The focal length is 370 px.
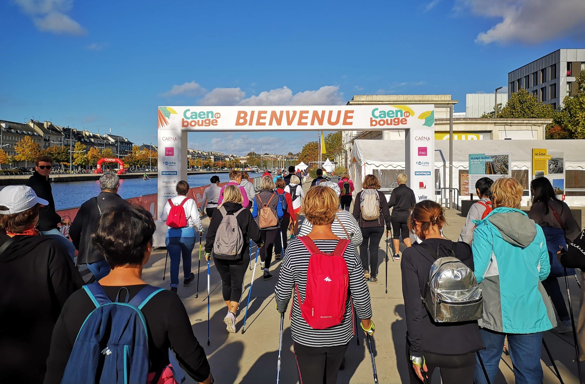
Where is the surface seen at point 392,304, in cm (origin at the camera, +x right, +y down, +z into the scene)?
(156, 177, 574)

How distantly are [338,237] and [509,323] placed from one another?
143cm

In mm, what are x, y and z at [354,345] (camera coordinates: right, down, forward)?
(743, 1848, 4410)

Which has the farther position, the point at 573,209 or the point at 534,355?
the point at 573,209

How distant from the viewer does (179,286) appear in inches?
265

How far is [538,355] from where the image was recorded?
110 inches

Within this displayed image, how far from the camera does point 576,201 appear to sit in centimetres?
2047

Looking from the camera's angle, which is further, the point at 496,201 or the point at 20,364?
the point at 496,201

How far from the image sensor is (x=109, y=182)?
477cm

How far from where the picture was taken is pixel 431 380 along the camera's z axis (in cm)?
333

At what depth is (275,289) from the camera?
262 cm

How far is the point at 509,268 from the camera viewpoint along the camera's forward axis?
275cm

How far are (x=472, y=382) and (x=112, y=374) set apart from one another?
2.25m

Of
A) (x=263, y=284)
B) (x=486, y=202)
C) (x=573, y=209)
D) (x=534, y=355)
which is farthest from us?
(x=573, y=209)

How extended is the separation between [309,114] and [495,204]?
7335 mm

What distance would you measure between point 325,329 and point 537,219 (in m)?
3.74

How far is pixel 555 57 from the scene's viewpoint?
5638 cm

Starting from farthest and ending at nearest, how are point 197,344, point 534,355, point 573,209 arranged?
point 573,209 → point 534,355 → point 197,344

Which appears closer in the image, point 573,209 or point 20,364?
point 20,364

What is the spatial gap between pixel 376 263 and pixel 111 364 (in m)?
5.99

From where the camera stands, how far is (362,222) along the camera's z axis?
676cm

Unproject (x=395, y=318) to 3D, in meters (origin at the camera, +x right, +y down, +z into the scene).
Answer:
(1.46, 1.79, 5.22)

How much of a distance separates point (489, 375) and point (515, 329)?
474mm
